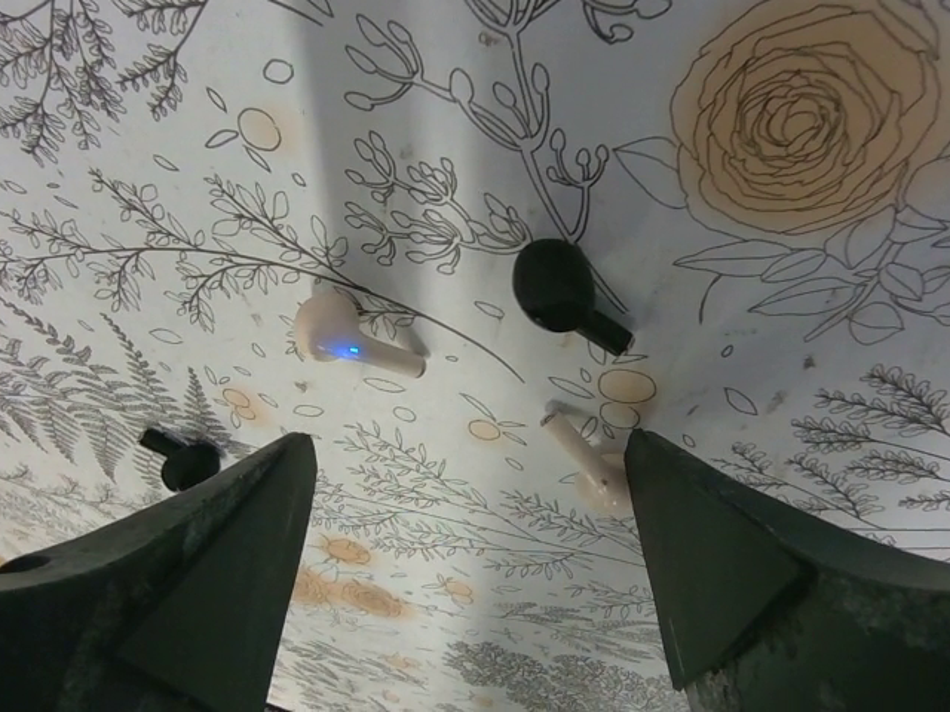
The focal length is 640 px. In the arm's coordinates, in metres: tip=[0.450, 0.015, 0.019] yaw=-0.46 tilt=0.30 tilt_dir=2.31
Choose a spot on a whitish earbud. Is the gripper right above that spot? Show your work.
Whitish earbud: at (330, 340)
Where the gripper would land: (487, 395)
Error right in the picture ~ -0.033 m
Error up in the picture ~ 0.023 m
Picture right, in the arm's axes = (cos(yaw), sin(yaw)) = (cos(-0.46), sin(-0.46)) = (0.896, -0.444)
Picture up, in the arm's axes = (-sin(yaw), cos(yaw)) = (0.444, 0.896)
Move = error right * picture right + error up * picture up = -0.033 * (0.896, -0.444) + 0.023 * (0.444, 0.896) = (-0.019, 0.035) m
Goal = tip + move = (0.450, 0.015) + (-0.019, 0.035) = (0.431, 0.050) m
Length of the move = sqrt((-0.019)**2 + 0.035**2) = 0.040 m
Lined up (within 0.02 m)? 0.040 >= 0.02, so no
